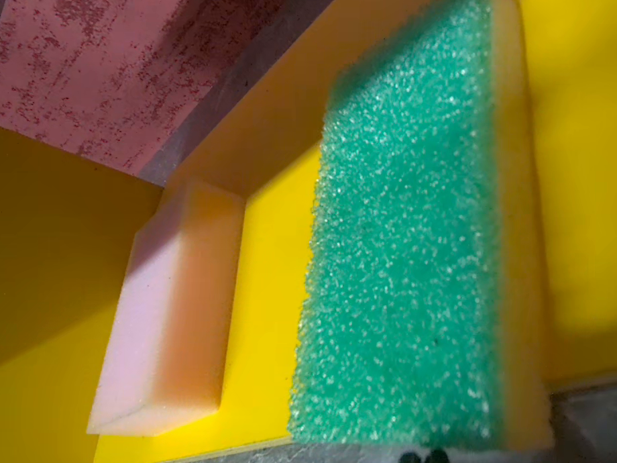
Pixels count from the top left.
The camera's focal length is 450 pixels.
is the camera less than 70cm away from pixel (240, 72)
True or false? True
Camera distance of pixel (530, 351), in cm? It's about 8.9cm away.
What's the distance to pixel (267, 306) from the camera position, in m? Its depth is about 0.202m.
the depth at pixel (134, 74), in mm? 478mm from the camera.
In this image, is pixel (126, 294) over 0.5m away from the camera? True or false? False
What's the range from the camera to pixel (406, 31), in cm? Depth: 13.4cm.
